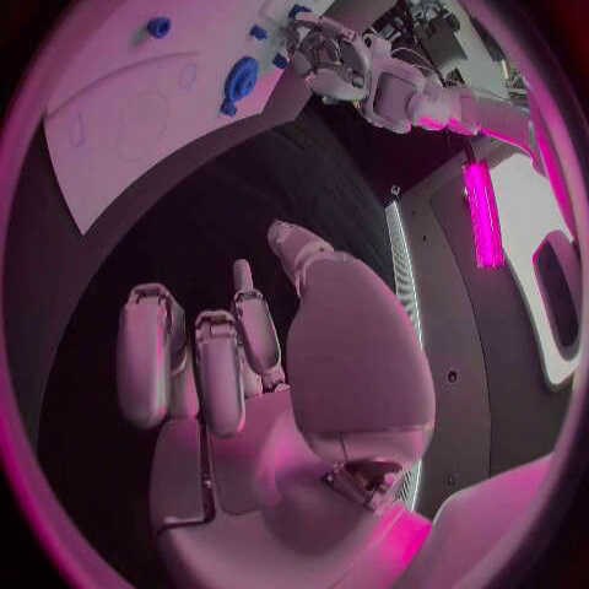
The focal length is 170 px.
Question: How far is the surface at (417,223) from the surface at (420,173)?
Answer: It's about 99 centimetres.

Question: Which sits closer to the camera, the surface at (431,226) or the surface at (385,140), in this frame?
Answer: That would be the surface at (431,226).

Question: Give me the range from the camera to the surface at (383,187).
Answer: 244 centimetres.

